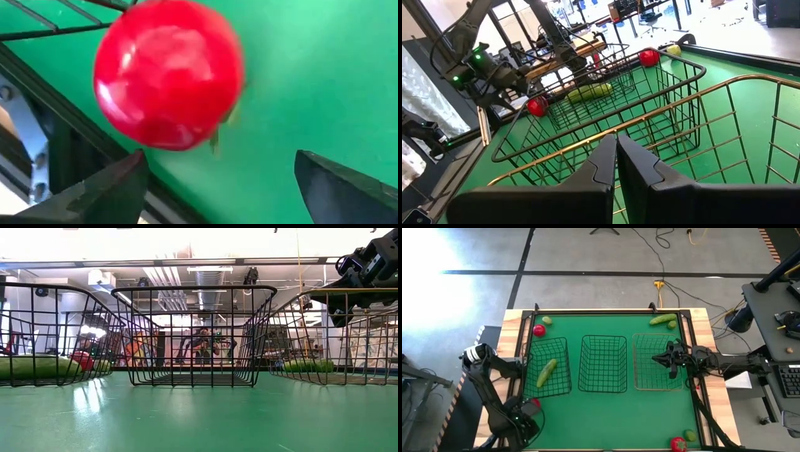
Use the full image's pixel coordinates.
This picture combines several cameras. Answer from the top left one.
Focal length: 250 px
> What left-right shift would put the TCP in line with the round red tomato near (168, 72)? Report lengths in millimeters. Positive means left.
23
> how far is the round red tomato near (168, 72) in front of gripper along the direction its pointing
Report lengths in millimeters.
9
